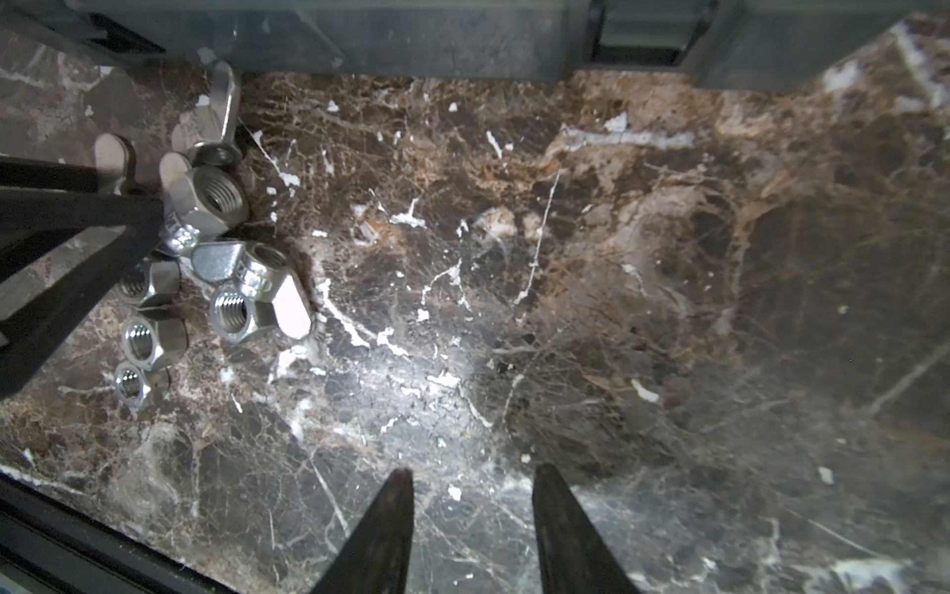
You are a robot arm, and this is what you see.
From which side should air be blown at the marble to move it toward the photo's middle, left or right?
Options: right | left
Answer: right
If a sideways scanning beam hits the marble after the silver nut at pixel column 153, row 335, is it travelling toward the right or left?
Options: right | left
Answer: right
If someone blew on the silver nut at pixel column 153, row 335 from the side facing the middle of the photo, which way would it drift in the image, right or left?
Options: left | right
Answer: left
